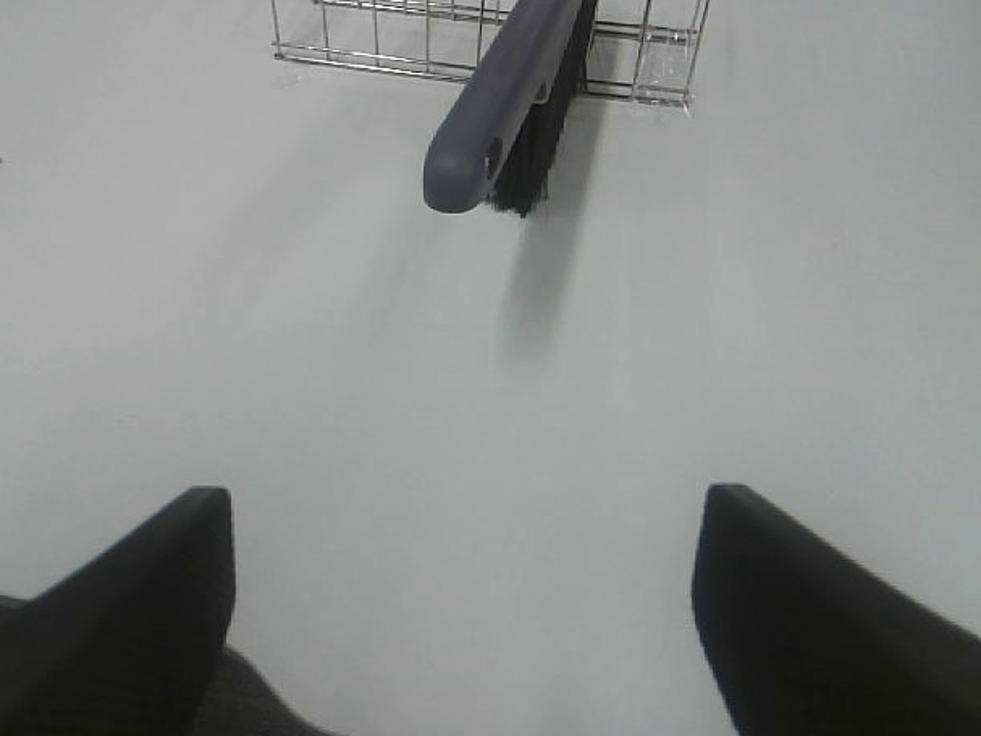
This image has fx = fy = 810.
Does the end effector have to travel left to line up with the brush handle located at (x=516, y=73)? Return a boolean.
False

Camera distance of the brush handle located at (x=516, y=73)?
37cm

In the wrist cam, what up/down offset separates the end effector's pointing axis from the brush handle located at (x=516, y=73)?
Up 5cm

